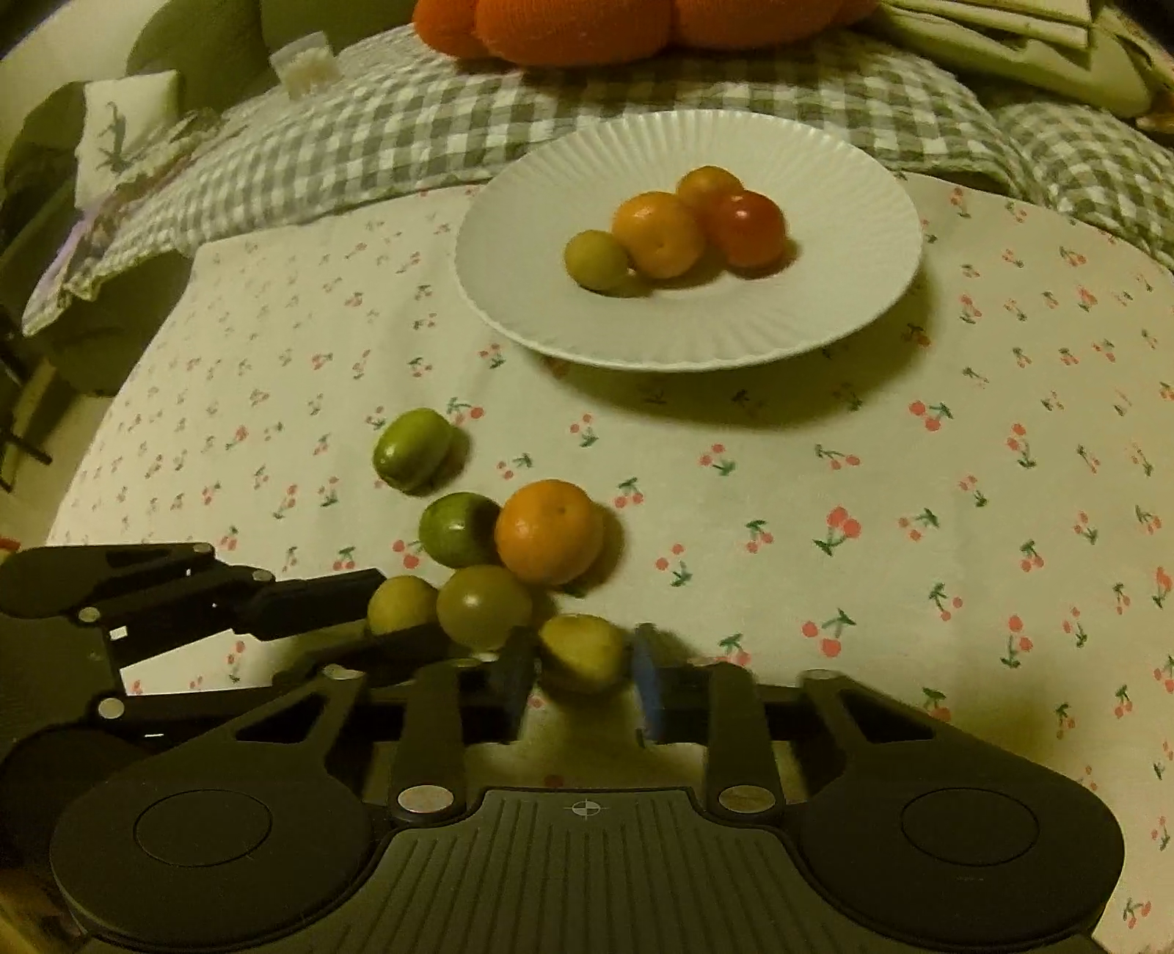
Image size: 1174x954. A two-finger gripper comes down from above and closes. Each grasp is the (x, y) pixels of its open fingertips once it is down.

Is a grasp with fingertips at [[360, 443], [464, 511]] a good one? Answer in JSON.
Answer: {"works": false, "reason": "blocked"}

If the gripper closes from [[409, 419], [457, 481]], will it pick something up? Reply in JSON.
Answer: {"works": true}

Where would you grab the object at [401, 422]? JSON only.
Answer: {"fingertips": [[350, 509], [495, 409]]}

